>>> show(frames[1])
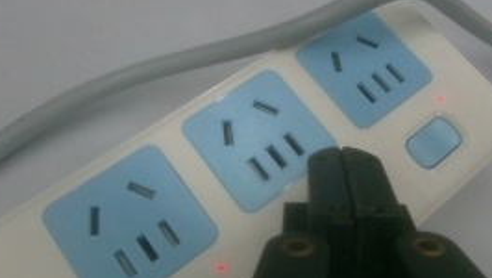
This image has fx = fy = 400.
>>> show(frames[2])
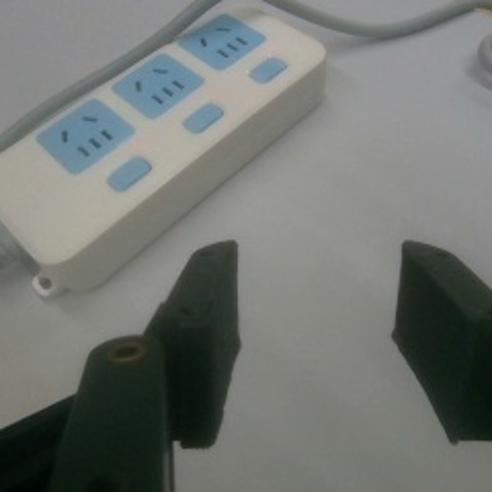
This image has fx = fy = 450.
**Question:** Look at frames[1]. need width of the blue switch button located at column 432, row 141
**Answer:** 0.01 metres

